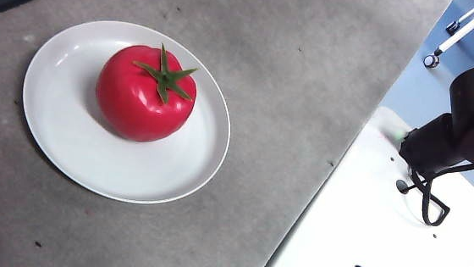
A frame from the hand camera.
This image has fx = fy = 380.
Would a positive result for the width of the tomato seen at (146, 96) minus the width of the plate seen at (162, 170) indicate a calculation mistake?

yes

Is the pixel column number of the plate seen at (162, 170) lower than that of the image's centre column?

yes

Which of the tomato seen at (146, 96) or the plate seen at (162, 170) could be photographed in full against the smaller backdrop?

the tomato

